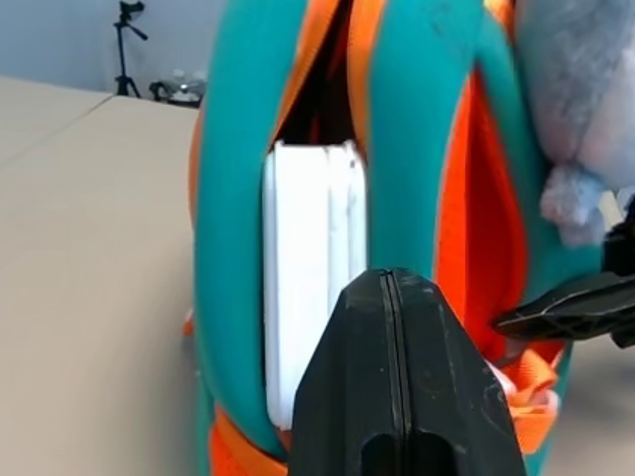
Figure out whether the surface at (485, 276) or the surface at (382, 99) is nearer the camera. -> The surface at (382, 99).
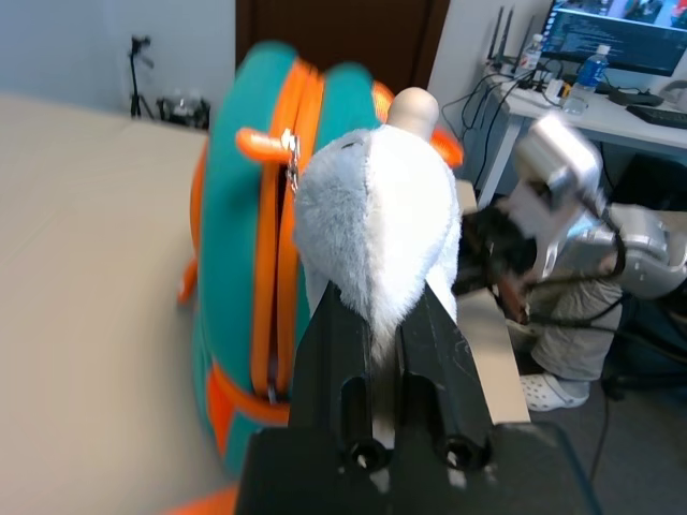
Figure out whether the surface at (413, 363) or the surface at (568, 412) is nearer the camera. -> The surface at (413, 363).
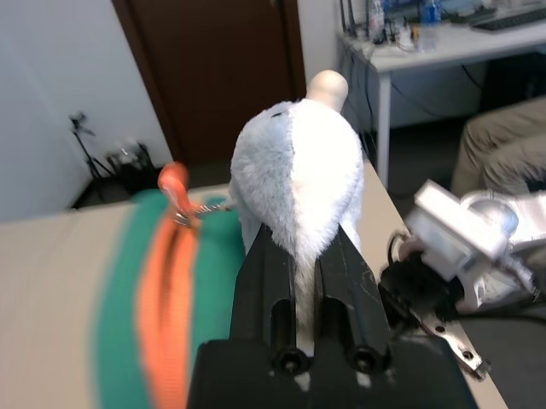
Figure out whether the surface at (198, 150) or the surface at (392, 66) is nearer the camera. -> The surface at (392, 66).
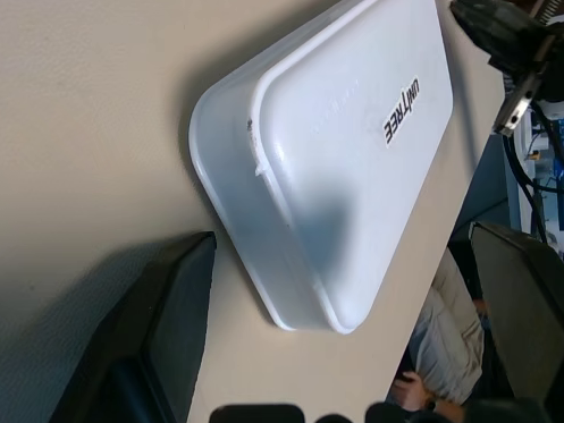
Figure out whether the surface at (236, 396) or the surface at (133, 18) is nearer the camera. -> The surface at (133, 18).
